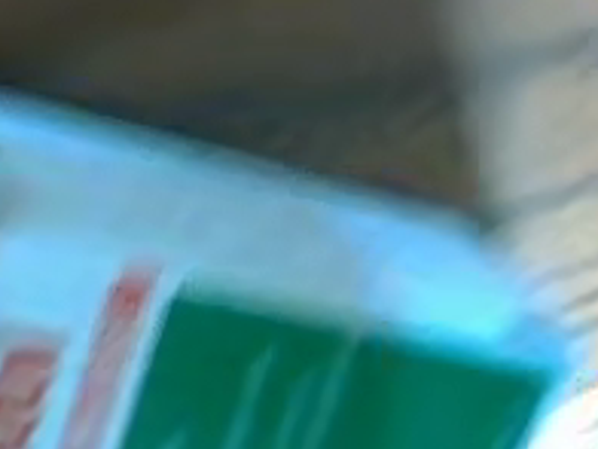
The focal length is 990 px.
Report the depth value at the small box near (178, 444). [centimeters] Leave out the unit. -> 7.3
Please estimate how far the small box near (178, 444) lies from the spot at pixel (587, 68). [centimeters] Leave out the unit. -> 5.8
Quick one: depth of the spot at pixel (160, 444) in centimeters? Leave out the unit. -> 7.2
